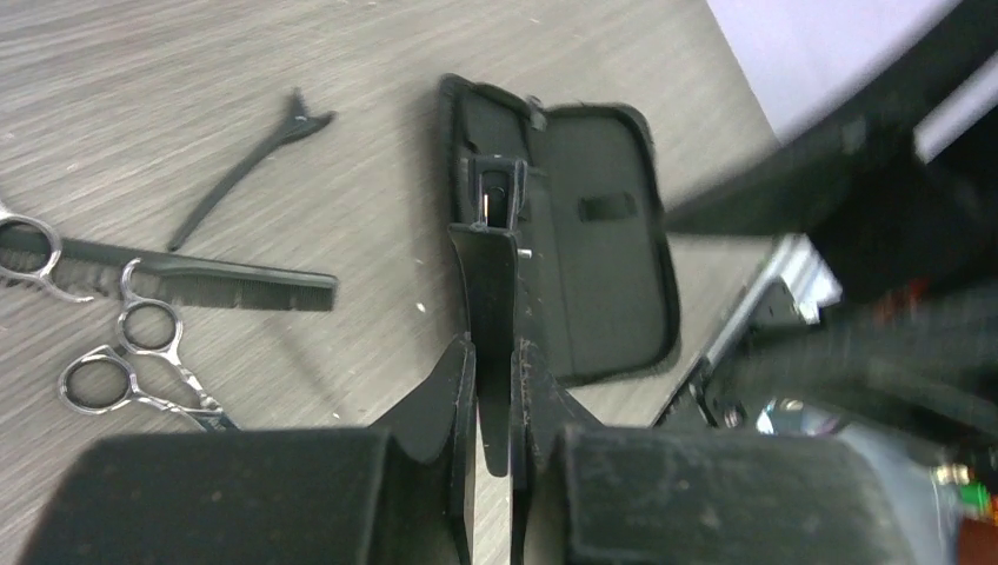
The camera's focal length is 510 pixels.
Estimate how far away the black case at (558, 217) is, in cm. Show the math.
Physical size ≈ 21.3 cm
Endpoints: (539, 103), (586, 381)
Size in the image = √((586 - 539)² + (381 - 103)²) = 282 px
Depth = focal length · physical size / size in the image = 510 · 21.3 / 282 = 38.5 cm
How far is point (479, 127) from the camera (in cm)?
34.4
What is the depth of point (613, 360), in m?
0.37
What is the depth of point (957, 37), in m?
0.15
